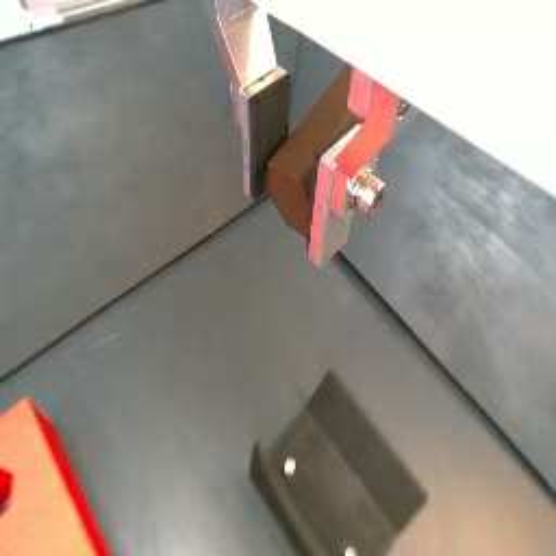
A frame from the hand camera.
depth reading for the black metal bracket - 12.5 inches
